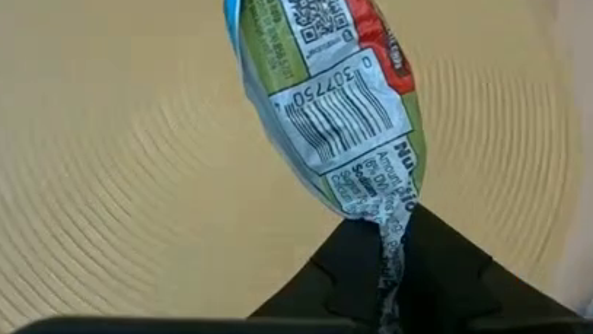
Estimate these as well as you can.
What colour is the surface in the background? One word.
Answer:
Tan
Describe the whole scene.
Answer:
A crinkled wrapper in green, red, blue and white hangs in front of the camera, with a barcode and a QR code printed on it. Black gripper parts are visible at the bottom of the view. Behind them is a plain tan surface with faint curved ridges on both sides.
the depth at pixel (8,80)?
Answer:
25.7cm.
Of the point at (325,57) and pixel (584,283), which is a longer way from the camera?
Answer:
Pixel (584,283).
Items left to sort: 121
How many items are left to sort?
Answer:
There are 121 items left to sort.
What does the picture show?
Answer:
A colourful plastic wrapper with a barcode is held by a black gripper above a tan surface.
